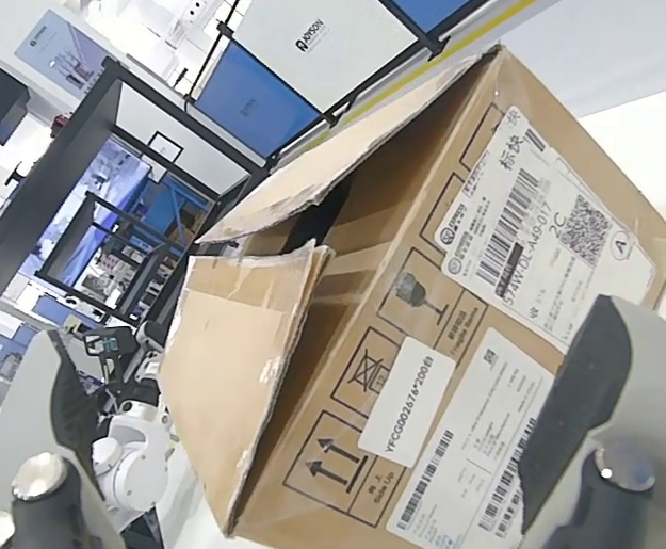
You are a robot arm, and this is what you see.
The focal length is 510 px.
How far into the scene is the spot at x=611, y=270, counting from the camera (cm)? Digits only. 26.2
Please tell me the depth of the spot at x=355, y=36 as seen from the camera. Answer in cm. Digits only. 324.6
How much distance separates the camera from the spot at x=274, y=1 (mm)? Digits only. 3256
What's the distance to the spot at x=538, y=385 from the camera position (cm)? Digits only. 24.5
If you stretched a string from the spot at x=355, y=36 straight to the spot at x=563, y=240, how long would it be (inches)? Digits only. 131.3
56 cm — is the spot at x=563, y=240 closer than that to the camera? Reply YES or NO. YES
